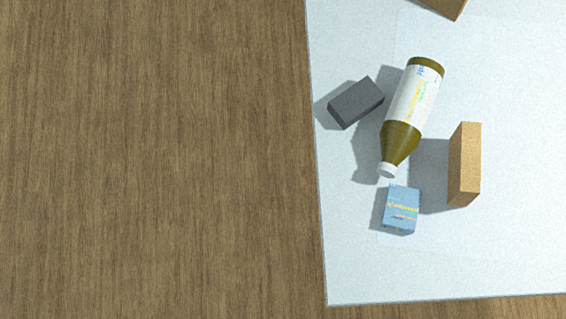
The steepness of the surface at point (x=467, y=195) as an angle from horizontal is 88 deg.
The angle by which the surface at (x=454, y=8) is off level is 90 deg.
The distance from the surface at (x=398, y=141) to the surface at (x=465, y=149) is 9.7 centimetres.
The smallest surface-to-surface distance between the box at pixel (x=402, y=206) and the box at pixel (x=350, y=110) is 11.3 centimetres.
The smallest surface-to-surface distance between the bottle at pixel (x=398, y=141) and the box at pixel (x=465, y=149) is 4.4 centimetres.
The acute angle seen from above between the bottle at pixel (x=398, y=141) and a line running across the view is 68 deg.
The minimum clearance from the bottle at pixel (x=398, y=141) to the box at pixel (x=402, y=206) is 0.7 centimetres.
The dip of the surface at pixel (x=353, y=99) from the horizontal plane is 0 deg.
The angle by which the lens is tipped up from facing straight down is 18 deg.
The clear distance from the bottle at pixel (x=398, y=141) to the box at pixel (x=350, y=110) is 1.2 centimetres.
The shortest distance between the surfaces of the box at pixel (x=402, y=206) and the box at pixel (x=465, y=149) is 4.2 centimetres.
